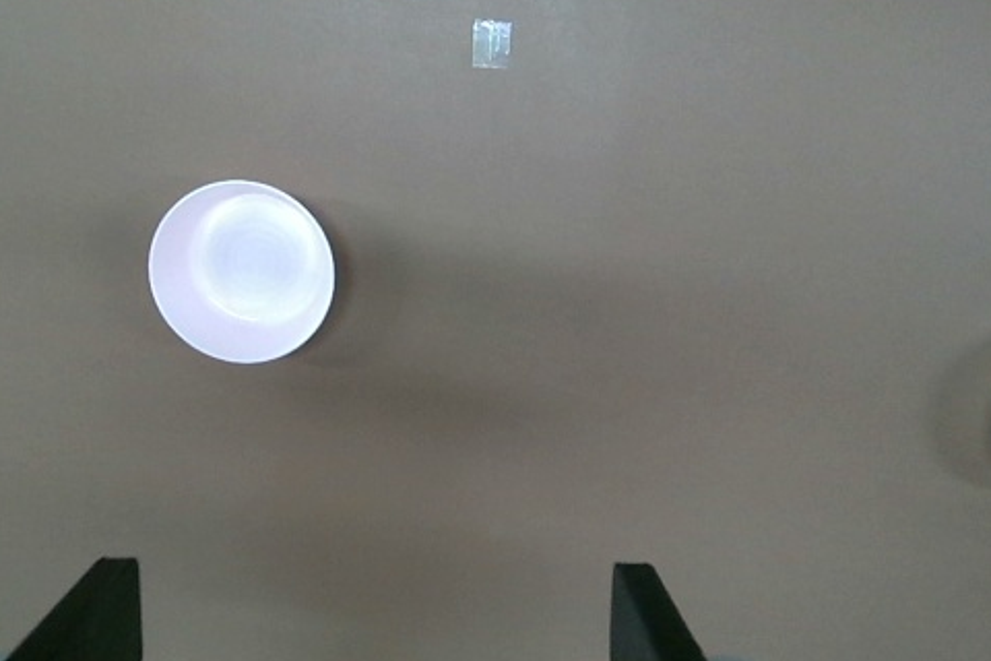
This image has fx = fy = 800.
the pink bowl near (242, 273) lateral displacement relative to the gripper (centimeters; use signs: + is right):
-12.1
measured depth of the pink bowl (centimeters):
55.7
